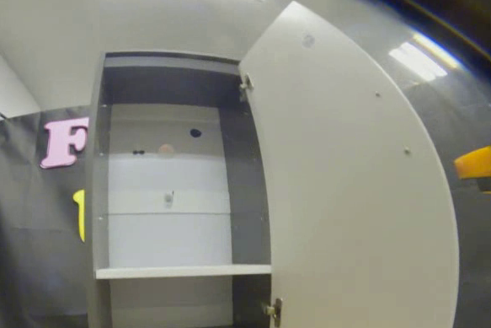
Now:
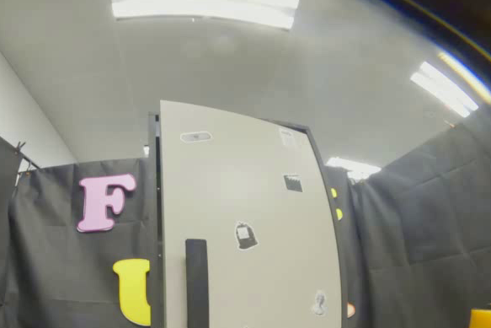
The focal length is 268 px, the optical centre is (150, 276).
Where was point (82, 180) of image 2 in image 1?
[48, 124]
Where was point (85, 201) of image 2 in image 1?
[49, 142]
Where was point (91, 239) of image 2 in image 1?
[53, 173]
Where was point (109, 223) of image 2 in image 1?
[72, 158]
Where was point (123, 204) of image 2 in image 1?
[85, 142]
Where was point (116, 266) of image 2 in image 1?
[76, 196]
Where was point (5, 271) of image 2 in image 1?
out of view
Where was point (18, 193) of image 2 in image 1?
out of view
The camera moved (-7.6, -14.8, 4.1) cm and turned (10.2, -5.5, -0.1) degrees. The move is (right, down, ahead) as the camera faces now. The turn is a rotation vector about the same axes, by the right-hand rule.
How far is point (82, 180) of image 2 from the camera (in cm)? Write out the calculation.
Match in image 1: (48, 124)
Lens distortion: too large to triangulate
Depth by eye ≈ 134.7 cm
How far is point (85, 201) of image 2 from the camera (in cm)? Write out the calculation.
Match in image 1: (49, 142)
Lens distortion: too large to triangulate
Depth by eye ≈ 132.2 cm
